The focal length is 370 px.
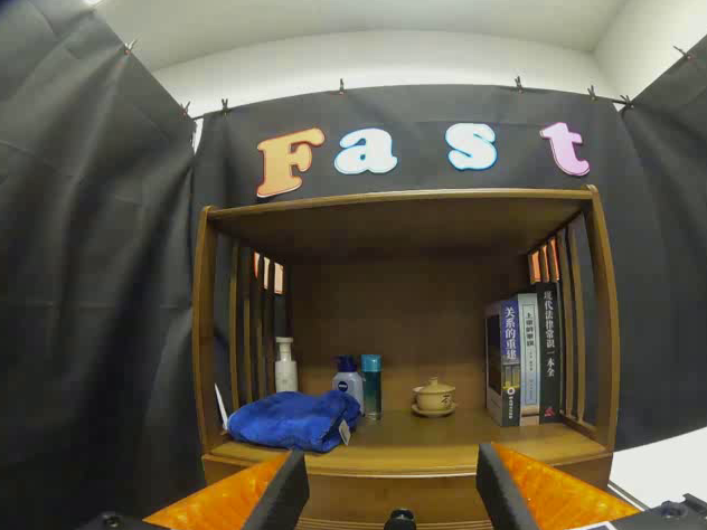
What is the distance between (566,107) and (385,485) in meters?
1.976

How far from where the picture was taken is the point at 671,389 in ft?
3.199

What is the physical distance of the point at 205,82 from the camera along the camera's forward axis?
1970mm

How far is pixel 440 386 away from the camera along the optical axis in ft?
2.180

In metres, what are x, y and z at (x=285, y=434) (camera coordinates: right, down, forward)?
(-0.102, 0.270, 0.460)

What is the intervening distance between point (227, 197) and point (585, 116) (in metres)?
1.806

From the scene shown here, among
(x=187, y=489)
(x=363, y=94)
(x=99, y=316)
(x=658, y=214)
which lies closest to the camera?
(x=99, y=316)

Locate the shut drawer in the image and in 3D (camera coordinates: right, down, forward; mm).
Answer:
(395, 514), at (43, 352, 350)

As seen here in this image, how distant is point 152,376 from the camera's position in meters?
1.056

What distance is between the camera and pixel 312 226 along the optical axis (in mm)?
604

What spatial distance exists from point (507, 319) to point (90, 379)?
3.455 ft

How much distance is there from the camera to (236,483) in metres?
0.105

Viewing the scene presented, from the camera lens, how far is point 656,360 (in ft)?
3.398

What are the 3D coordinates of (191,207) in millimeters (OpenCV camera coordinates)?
(-731, -313, 1531)

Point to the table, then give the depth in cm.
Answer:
(440, 436), 52.3 cm

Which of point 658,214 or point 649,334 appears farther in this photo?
point 658,214

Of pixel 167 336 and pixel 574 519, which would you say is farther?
pixel 167 336

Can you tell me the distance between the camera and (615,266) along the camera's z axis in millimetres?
1194

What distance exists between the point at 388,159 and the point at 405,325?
967 millimetres

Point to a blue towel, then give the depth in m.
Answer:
(294,418), 0.487 m
